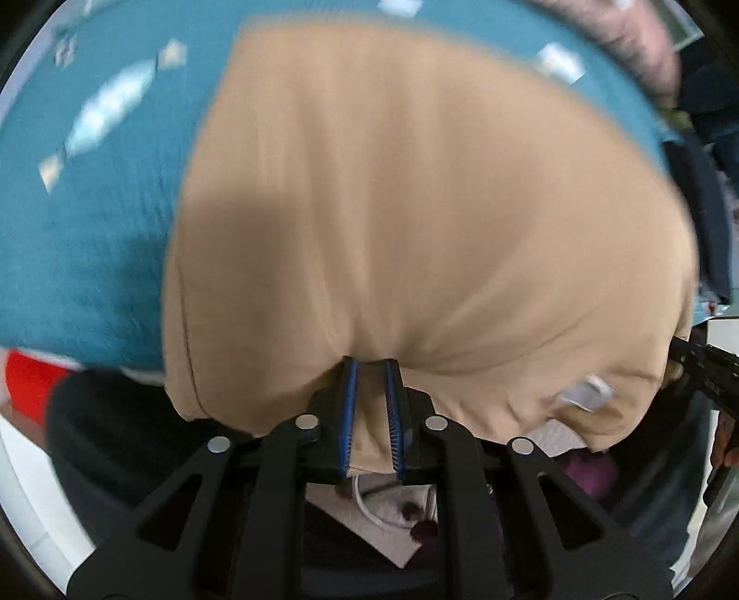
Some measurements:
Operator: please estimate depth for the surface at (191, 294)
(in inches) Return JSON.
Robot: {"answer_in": 4.3}
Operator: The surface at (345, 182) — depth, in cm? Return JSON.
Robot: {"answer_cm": 11.3}
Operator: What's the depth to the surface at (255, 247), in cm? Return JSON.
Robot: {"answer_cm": 11.1}
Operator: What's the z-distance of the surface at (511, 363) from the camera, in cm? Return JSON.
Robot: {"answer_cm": 13.1}
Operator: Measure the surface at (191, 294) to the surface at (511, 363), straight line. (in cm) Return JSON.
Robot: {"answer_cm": 15.9}
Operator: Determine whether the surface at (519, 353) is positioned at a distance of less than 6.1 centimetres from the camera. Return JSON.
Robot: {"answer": false}
